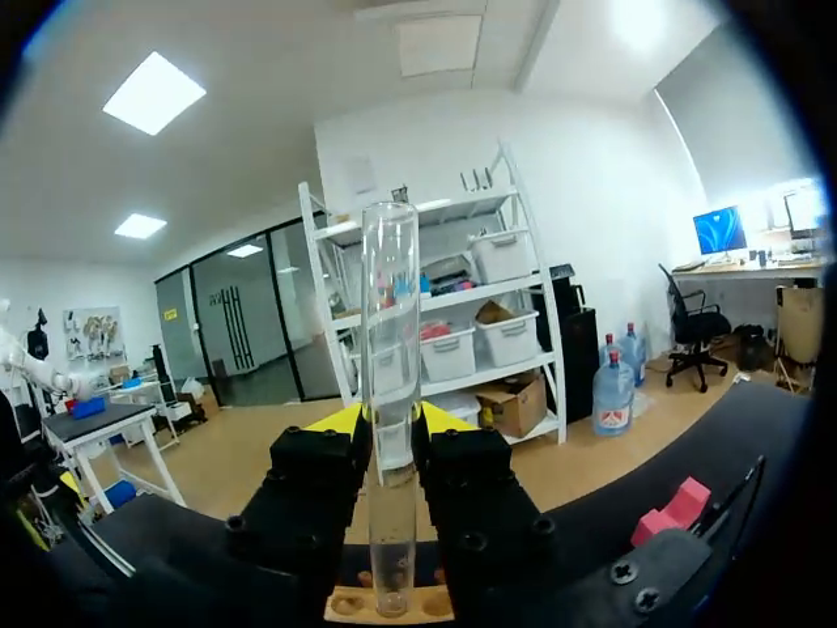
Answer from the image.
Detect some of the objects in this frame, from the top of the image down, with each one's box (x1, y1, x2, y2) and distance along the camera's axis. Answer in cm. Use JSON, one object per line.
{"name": "white metal shelving unit", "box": [298, 143, 566, 445], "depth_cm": 170.3}
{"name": "white plastic storage bin", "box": [470, 229, 530, 284], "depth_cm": 125.5}
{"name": "white plastic storage bin", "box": [476, 311, 540, 366], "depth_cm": 126.5}
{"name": "white plastic storage bin", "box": [421, 328, 476, 381], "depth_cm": 130.3}
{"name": "white plastic storage bin", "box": [352, 345, 405, 394], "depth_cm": 10.0}
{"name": "large blue water bottle", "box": [592, 349, 634, 436], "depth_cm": 111.0}
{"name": "cardboard box", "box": [472, 372, 547, 437], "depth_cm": 126.2}
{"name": "cardboard box", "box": [197, 386, 220, 419], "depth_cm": 298.4}
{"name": "white plastic storage bin", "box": [425, 392, 481, 427], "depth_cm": 136.1}

